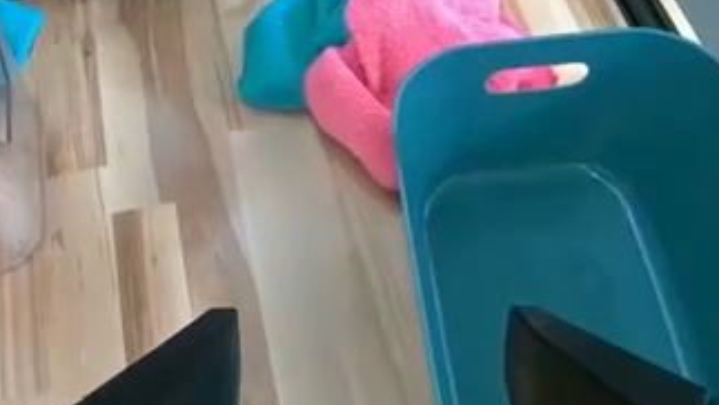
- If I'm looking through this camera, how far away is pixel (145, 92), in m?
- 0.539 metres or so.
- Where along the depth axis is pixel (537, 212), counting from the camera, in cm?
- 49.1 centimetres or so.
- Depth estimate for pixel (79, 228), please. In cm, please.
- Looks like 48.3 centimetres.
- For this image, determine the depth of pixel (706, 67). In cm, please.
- Pixel (706, 67) sits about 40.9 centimetres away.
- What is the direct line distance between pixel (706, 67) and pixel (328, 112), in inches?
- Best guess: 9.0 inches.
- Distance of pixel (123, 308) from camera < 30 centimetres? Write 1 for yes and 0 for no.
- 0
